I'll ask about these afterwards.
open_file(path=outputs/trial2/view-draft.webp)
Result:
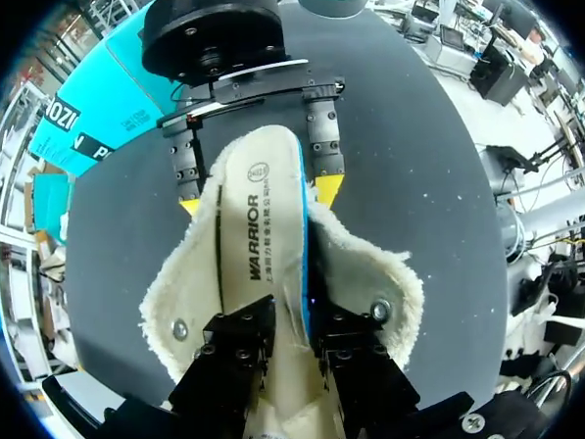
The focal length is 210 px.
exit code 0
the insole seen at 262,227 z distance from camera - 0.113 metres
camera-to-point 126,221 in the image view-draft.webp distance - 0.182 metres
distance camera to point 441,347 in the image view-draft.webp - 0.128 metres
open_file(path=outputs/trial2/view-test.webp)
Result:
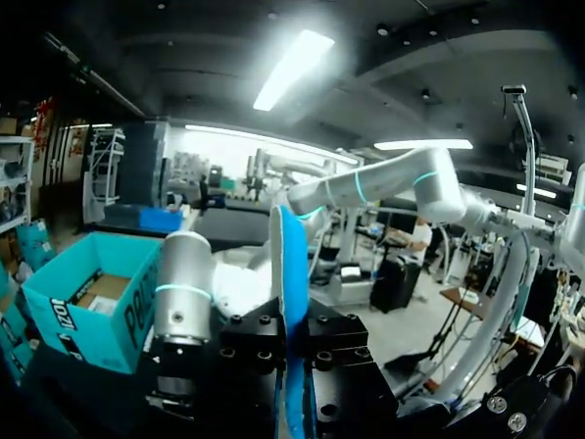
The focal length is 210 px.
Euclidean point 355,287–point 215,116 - 4.284 metres
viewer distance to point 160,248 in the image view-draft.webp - 0.172 metres
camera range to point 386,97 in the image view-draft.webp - 0.194 metres
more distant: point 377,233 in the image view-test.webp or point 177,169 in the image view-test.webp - Point 177,169 in the image view-test.webp
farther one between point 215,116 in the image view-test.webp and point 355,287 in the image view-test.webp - Point 215,116 in the image view-test.webp
